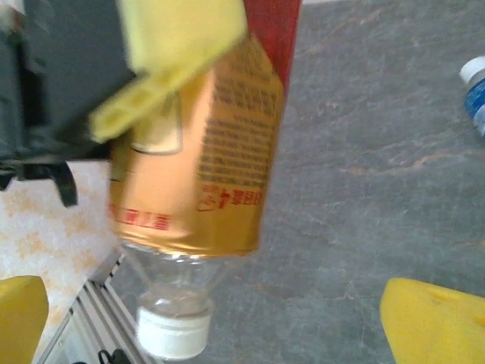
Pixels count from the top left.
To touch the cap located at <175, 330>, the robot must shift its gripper 1 inch to the left, 2 inches down and 1 inch forward.
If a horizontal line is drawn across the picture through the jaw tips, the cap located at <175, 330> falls below it.
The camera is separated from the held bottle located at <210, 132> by 5 inches.
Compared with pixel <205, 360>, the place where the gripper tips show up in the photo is higher.
